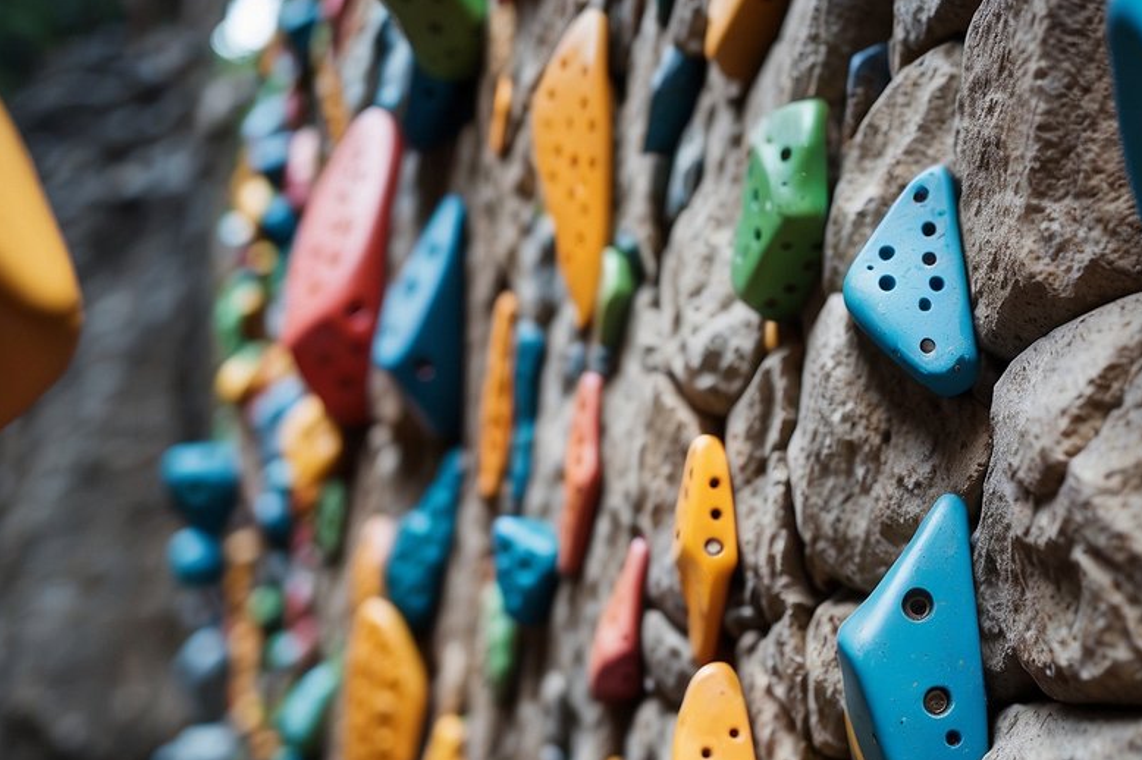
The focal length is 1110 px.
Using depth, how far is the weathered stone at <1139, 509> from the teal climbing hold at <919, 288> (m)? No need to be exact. around 0.19 m
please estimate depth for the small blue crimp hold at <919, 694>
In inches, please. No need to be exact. around 21 in
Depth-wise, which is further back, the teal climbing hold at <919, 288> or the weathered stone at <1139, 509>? the teal climbing hold
